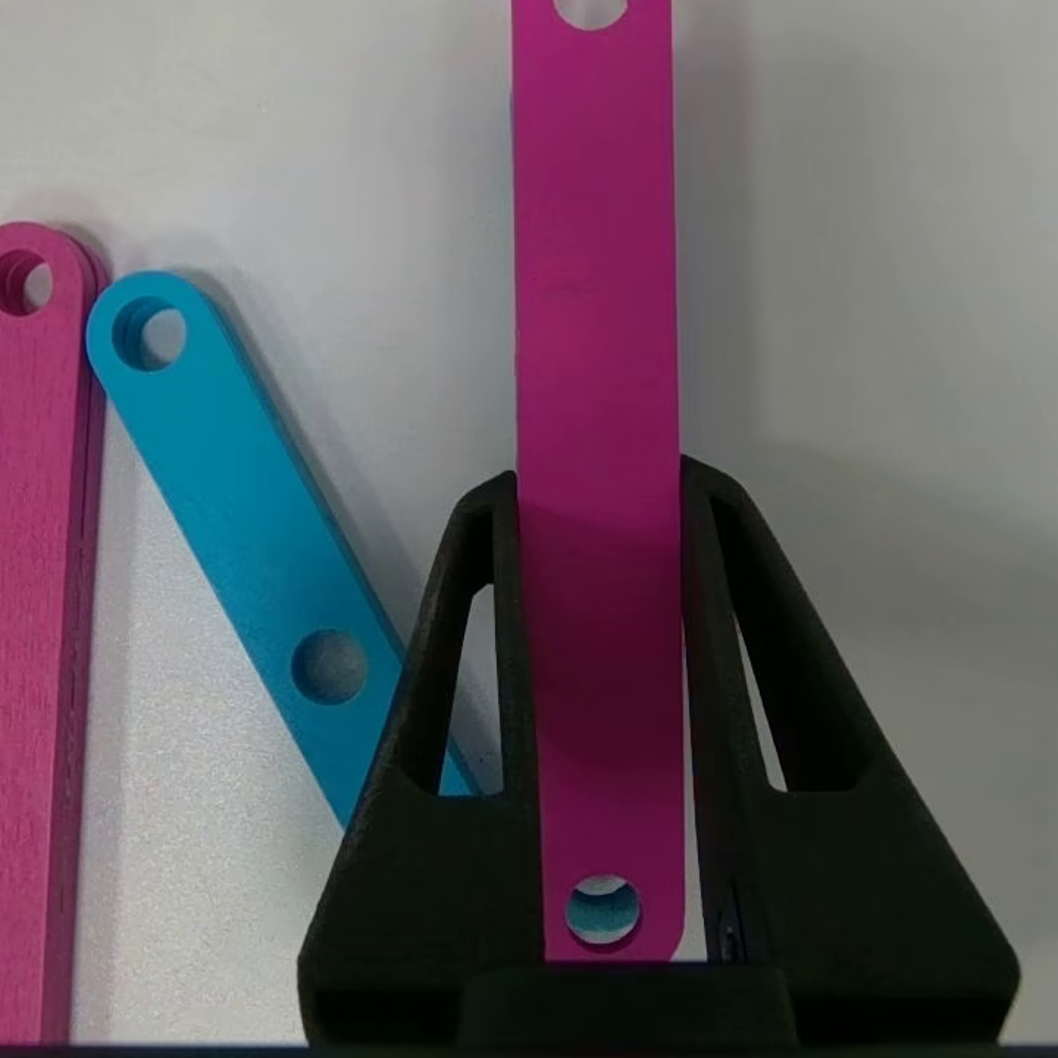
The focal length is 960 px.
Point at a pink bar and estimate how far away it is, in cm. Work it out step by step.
Pixel: (595, 193)
Endpoints: (519, 481), (679, 478)
Span in pixels = sqrt((679 - 519)^2 + (481 - 478)^2) = 160 px
Real span: about 1.9 cm
Distance from the camera = focal length * real span / span in pixels = 960 * 1.9 / 160 = 11.4 cm
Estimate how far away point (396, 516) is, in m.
0.132
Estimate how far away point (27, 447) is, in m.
0.128
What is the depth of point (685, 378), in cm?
13.0
